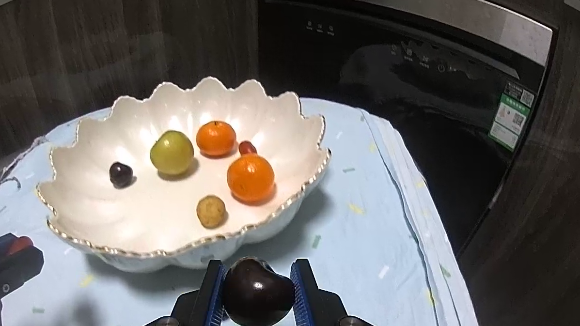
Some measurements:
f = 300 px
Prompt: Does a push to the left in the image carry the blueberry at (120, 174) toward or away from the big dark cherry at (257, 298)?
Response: away from

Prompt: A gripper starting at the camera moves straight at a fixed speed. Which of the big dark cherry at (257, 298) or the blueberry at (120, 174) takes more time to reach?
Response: the blueberry

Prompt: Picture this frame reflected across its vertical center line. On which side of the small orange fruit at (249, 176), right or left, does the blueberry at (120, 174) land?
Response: right

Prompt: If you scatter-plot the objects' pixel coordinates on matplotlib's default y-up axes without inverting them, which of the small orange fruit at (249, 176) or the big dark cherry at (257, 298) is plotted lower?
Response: the small orange fruit

